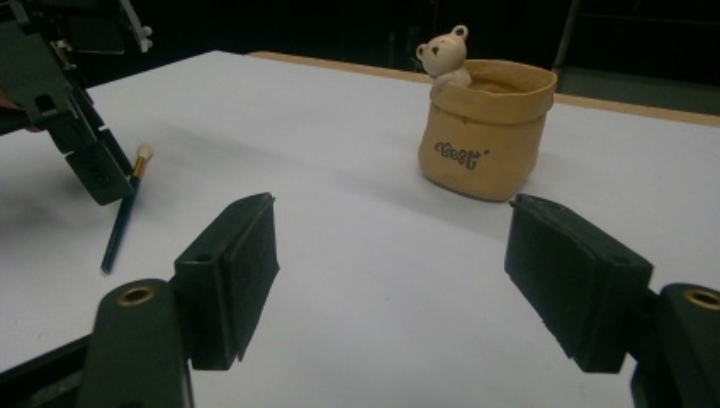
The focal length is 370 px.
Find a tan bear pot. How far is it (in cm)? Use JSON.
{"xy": [486, 116], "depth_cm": 22.2}
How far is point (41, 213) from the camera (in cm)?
27.2
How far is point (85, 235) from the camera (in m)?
0.250
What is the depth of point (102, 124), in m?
0.292
